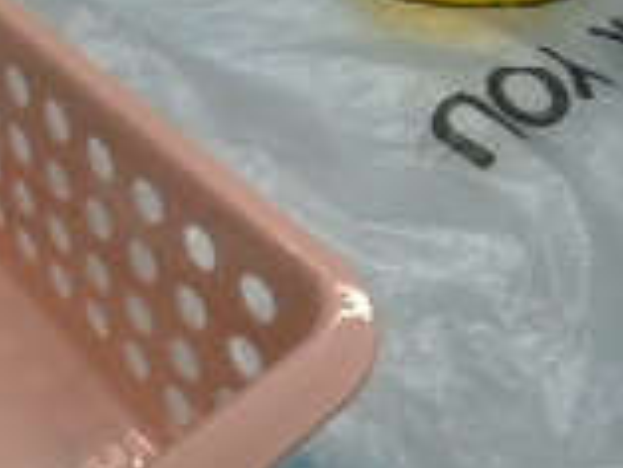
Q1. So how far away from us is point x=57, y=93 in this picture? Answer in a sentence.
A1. The distance between the lens and point x=57, y=93 is 16.6 cm.

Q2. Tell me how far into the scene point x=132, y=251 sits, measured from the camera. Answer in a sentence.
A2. From the viewpoint of this photo, point x=132, y=251 is 16.9 cm away.

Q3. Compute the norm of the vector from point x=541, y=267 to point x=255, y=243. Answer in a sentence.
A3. distance from point x=541, y=267 to point x=255, y=243 is roughly 14.2 cm

